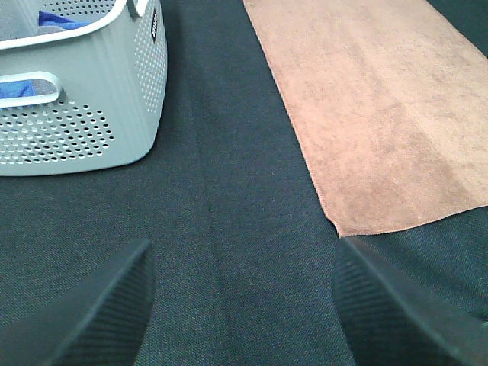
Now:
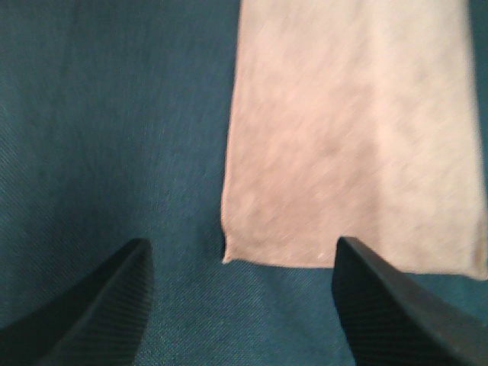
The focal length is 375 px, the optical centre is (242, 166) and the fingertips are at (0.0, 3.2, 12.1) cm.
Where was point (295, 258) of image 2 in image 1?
[398, 224]
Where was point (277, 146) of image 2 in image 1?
[345, 162]
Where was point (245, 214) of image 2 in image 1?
[343, 209]
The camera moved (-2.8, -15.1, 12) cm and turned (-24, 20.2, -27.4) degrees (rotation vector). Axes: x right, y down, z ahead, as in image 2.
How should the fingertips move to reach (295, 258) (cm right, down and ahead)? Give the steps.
In image 1: (398, 224)
Lens distortion: small
Corrected for the turn = (398, 224) rotated by (24, -20.2, 27.4) degrees = (256, 101)
Shift in y = 101 − 258 = -157 px
Pixels from centre = 101 − 166 = -65 px
Depth = (focal length × move down − pixels from centre × move ahead) ÷ shift = (375 × (-15.1) − (-65) × 12) ÷ (-157) = (-5662.5 − (-780)) ÷ (-157) = -4882.5 ÷ (-157) = 31.1 cm
Right of the camera = (x − centre x) × depth ÷ focal length = (295 − 242) × 31.1 ÷ 375 = 4.4 cm
Down from the camera = (y − centre y) × depth ÷ focal length = (258 − 166) × 31.1 ÷ 375 = 7.6 cm
From the fingertips = (right, down, depth) − fingertips = (4.4, 7.6, 31.1) − (0.0, 3.2, 12.1) = (4.4, 4.4, 19.0) cm
Is that point where the fingertips would close? no
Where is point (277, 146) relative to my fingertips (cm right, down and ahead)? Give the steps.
In image 1: (345, 162)
Lens distortion: small
Corrected for the turn = (345, 162) rotated by (24, -20.2, 27.4) degrees = (245, 22)
Shift in y = 22 − 146 = -124 px
Pixels from centre = 22 − 166 = -144 px
Depth = (focal length × move down − pixels from centre × move ahead) ÷ shift = (375 × (-15.1) − (-144) × 12) ÷ (-124) = (-5662.5 − (-1728)) ÷ (-124) = -3934.5 ÷ (-124) = 31.7 cm
Right of the camera = (x − centre x) × depth ÷ focal length = (277 − 242) × 31.7 ÷ 375 = 3.0 cm
Down from the camera = (y − centre y) × depth ÷ focal length = (146 − 166) × 31.7 ÷ 375 = -1.7 cm
From the fingertips = (right, down, depth) − fingertips = (3.0, -1.7, 31.7) − (0.0, 3.2, 12.1) = (3.0, -4.9, 19.6) cm
Is that point where the fingertips would close? no
